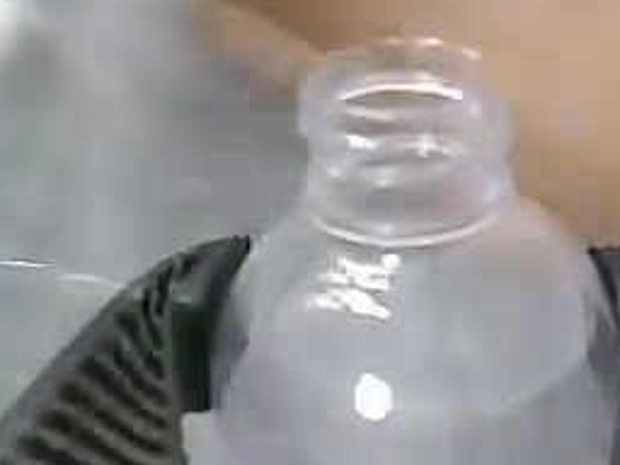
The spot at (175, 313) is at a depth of 12 centimeters.
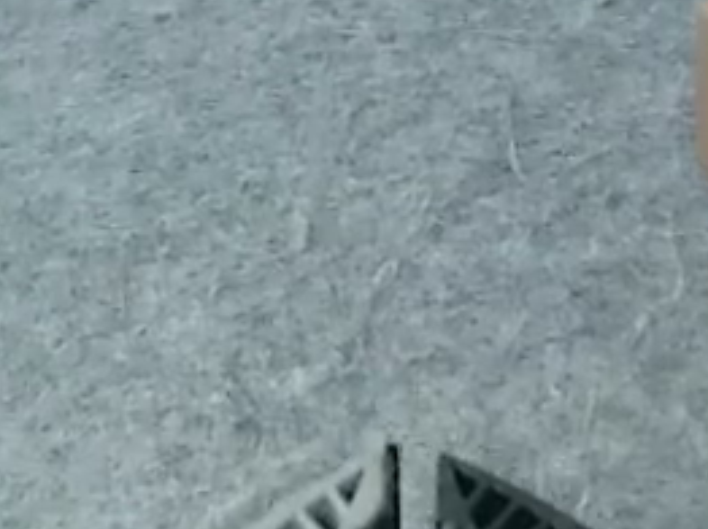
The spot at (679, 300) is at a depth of 31 centimeters.
